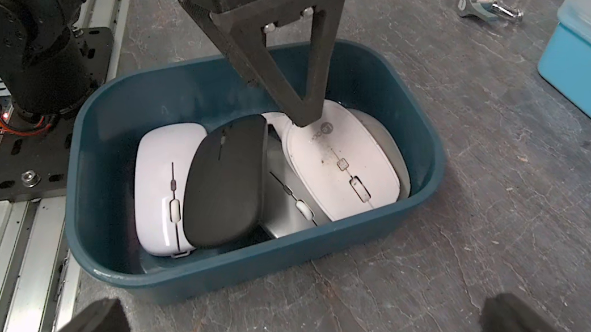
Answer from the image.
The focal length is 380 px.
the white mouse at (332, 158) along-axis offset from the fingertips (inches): 6.2
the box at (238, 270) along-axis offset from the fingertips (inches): 4.0
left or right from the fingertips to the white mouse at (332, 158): right
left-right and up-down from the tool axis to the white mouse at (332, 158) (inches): right by 0.7; down by 2.2
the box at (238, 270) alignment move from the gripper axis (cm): left by 4.1; down by 9.1
